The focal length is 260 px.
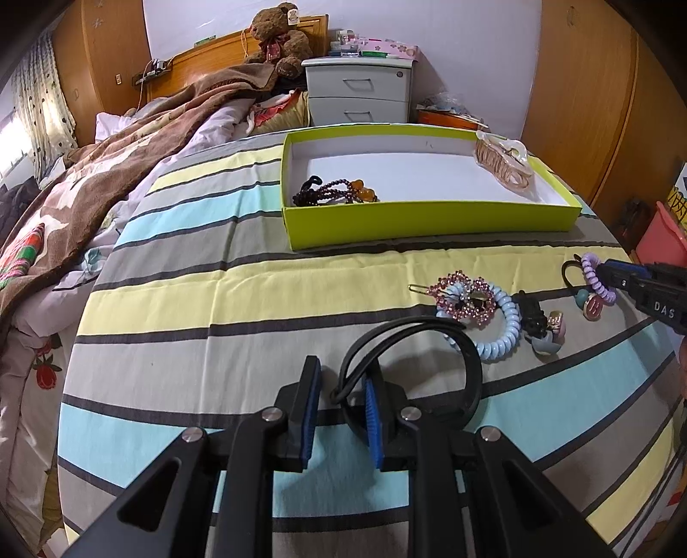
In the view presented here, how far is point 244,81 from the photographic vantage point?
72.7cm

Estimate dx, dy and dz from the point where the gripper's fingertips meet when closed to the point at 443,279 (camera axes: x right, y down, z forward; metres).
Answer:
(0.055, -0.043, 0.001)

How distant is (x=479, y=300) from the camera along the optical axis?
0.460 feet

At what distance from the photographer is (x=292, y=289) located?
155 millimetres

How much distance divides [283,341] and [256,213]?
0.118 m

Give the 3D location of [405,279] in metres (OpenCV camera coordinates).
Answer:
(0.040, -0.010, 0.157)

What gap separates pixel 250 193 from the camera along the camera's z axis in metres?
0.222

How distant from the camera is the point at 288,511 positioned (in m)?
0.085

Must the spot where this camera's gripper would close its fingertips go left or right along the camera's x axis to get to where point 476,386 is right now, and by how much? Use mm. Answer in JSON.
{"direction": "right", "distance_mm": 65}

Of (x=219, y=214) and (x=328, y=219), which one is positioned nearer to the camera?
(x=328, y=219)

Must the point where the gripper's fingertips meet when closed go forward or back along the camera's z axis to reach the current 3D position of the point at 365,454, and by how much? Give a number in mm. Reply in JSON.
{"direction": "back", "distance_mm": 29}

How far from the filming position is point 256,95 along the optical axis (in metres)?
0.732

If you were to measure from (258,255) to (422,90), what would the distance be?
1.371m

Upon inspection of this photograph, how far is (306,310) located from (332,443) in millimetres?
73

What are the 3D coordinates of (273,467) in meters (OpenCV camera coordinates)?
(-0.019, 0.048, 0.061)

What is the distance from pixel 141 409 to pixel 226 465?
9.7cm

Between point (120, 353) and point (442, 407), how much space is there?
198 millimetres

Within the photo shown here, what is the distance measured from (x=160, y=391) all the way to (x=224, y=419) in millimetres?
45

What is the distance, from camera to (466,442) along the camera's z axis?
6.4 centimetres

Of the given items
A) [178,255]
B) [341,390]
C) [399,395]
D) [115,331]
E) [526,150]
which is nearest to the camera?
[399,395]

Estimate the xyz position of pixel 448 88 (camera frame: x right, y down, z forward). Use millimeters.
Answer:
(546, -1040, 934)

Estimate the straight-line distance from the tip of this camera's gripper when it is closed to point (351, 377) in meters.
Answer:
0.022

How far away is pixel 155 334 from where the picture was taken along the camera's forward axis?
0.138 meters

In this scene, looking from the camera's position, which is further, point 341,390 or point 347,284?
point 347,284

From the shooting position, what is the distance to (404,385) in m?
0.120

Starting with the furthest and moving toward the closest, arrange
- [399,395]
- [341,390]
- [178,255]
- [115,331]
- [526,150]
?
1. [526,150]
2. [178,255]
3. [115,331]
4. [341,390]
5. [399,395]

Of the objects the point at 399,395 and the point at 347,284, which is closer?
the point at 399,395
